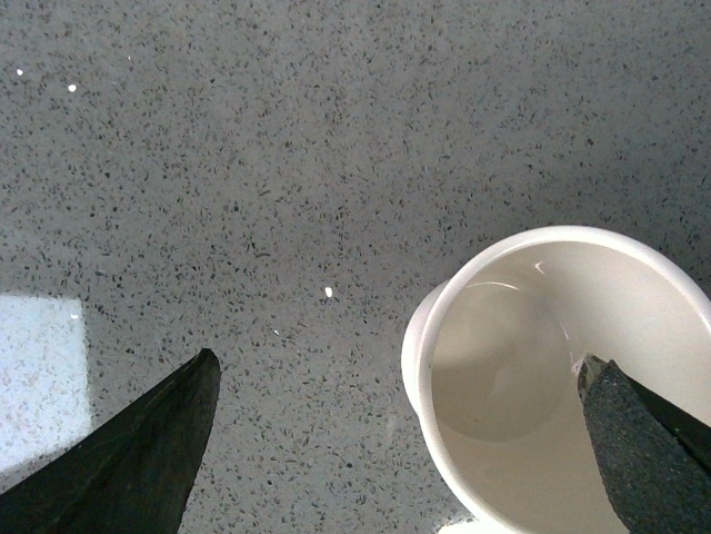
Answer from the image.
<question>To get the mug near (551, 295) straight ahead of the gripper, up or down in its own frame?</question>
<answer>Down</answer>
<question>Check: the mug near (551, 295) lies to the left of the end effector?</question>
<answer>No</answer>
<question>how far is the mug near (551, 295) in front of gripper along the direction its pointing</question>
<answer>0.092 m</answer>
